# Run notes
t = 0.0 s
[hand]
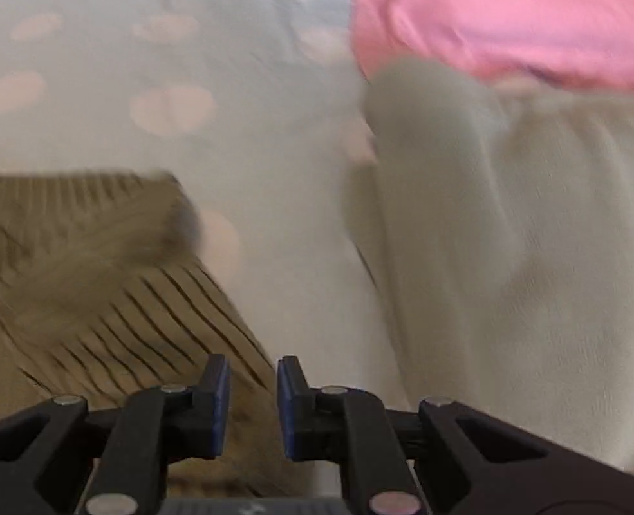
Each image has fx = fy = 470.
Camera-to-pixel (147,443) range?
~2.7 inches.
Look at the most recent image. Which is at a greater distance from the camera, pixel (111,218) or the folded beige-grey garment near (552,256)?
Pixel (111,218).
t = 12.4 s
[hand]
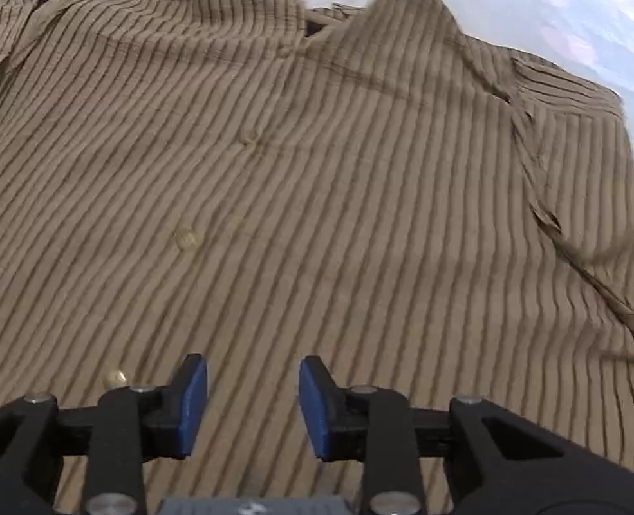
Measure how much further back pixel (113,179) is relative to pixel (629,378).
~2.4 inches.
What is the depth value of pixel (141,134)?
~12.8 inches.
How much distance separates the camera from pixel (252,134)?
~13.0 inches.
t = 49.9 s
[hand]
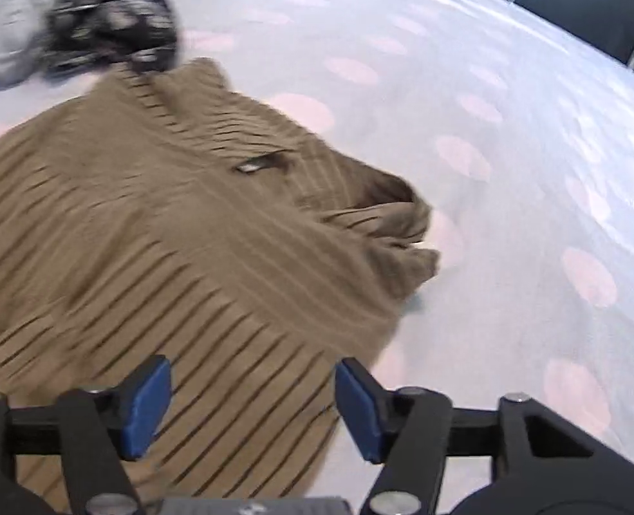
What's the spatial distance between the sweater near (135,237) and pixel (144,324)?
~2.1 inches.
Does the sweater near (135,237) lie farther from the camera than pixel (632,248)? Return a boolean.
False
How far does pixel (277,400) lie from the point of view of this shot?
~8.3 inches.
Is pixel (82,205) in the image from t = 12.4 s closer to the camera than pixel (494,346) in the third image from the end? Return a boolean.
False
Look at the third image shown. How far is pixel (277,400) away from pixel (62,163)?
~8.2 inches.
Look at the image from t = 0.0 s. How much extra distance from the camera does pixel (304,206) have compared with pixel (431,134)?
~2.2 inches.
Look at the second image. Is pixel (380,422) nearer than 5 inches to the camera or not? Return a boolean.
True
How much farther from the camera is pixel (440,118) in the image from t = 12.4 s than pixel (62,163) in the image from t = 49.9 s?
2.7 inches.
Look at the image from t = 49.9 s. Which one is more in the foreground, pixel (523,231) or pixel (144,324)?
Pixel (144,324).
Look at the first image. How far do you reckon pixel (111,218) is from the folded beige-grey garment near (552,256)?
~10.2 inches.
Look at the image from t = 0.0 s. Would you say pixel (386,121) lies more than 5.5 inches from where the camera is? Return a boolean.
True
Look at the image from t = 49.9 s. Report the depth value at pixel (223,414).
~7.9 inches.
